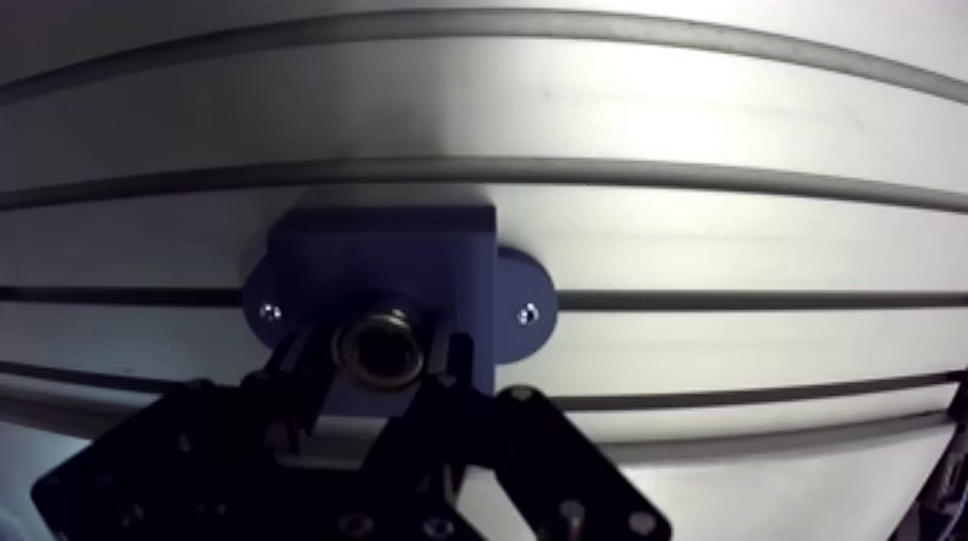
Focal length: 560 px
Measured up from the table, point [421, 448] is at 10 cm.
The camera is 18 cm above the table.
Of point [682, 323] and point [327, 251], point [327, 251] is higher.
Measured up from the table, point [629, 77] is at 0 cm.
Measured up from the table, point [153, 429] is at 10 cm.
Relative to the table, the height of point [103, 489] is 12 cm.
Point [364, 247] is 2 cm above the table.
